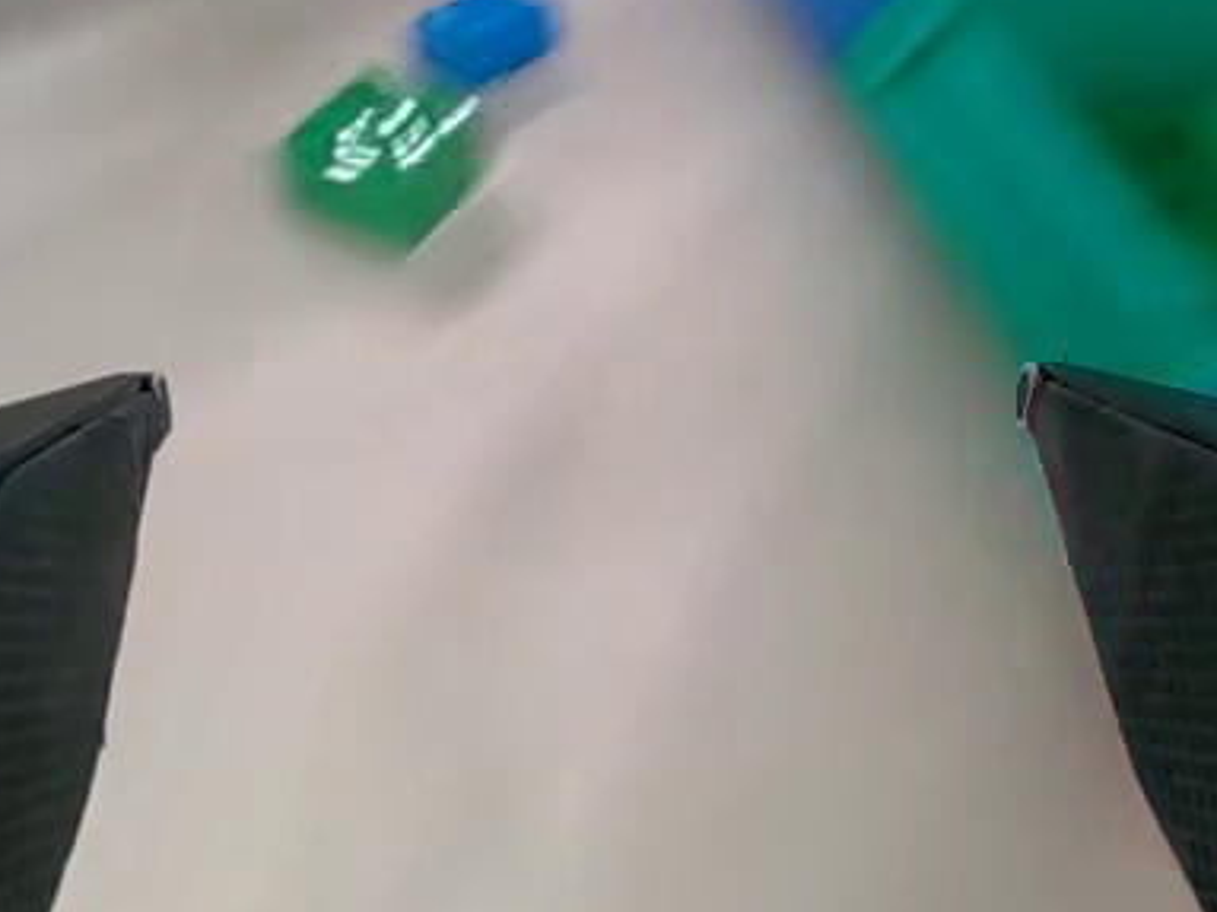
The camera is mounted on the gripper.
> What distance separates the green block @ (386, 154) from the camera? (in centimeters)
Depth: 25.7 centimeters.
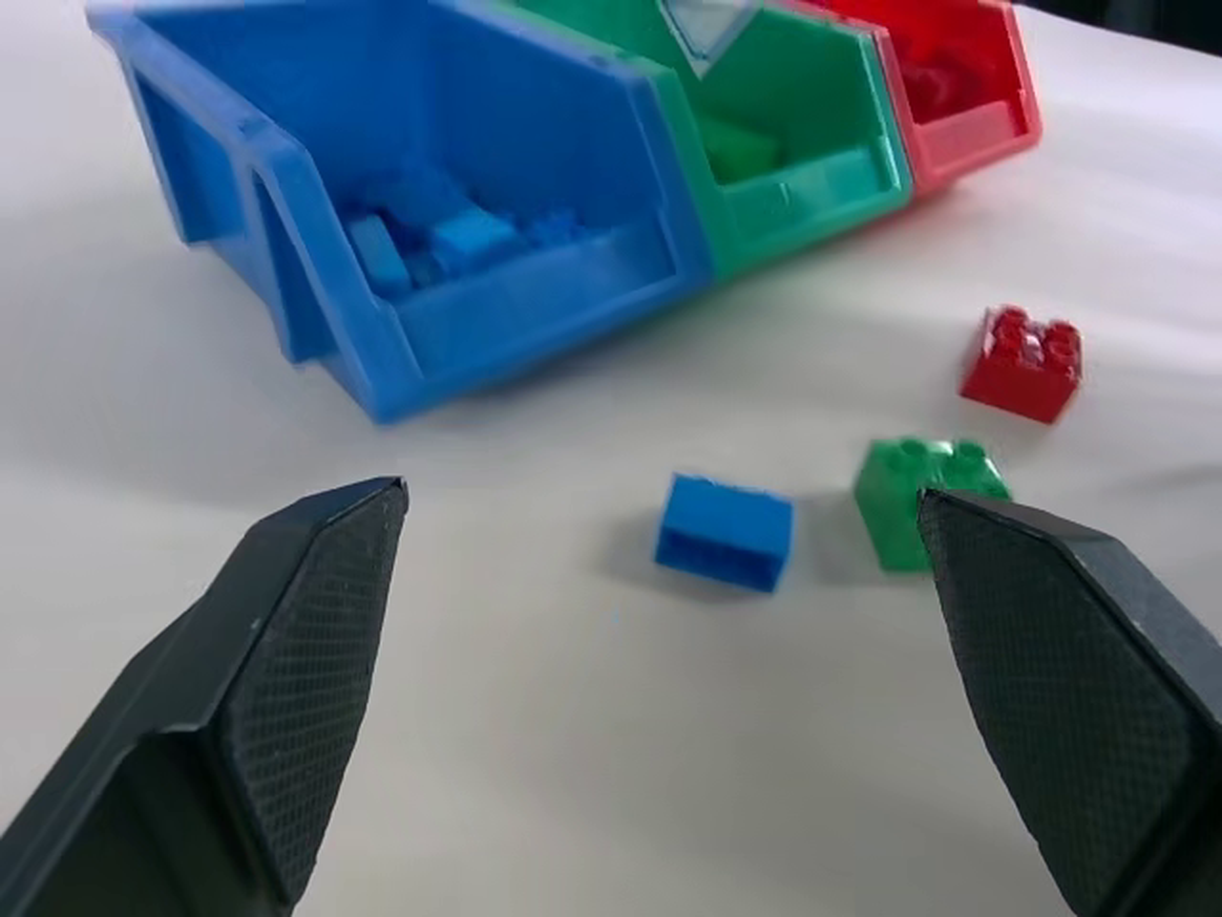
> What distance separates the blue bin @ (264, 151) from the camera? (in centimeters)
Depth: 17.5 centimeters.
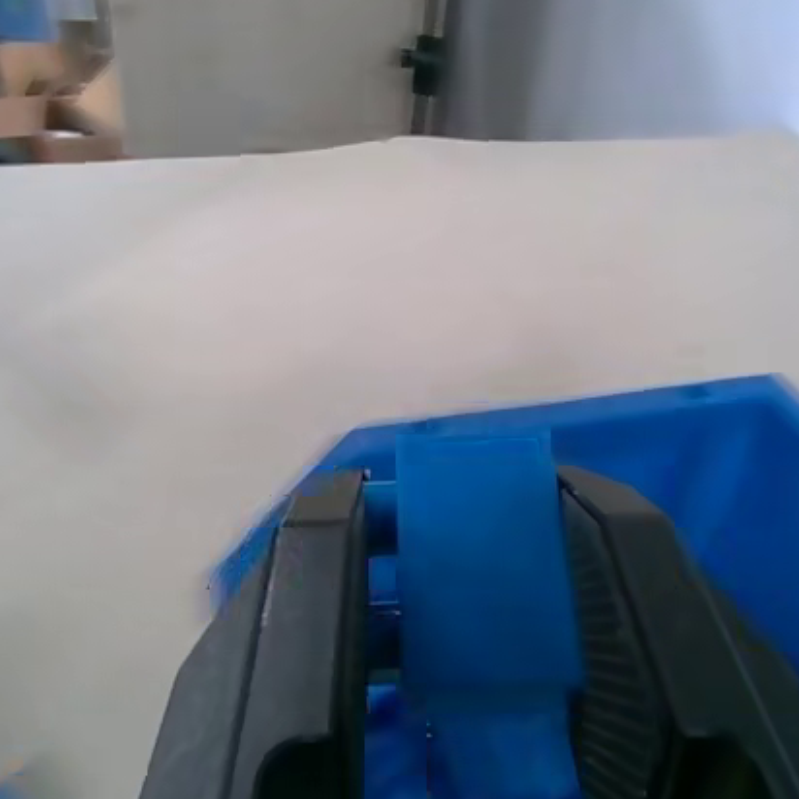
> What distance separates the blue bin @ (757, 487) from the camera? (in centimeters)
Depth: 23.7 centimeters.
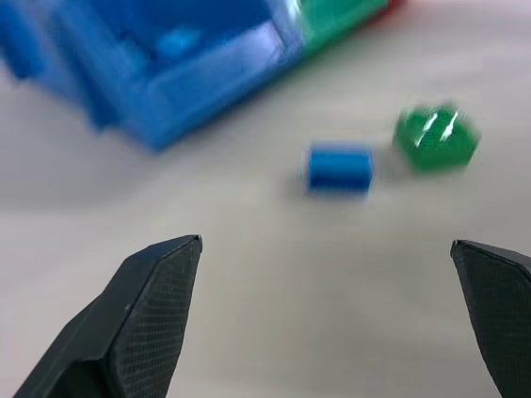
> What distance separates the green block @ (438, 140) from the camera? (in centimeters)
Depth: 19.0 centimeters.
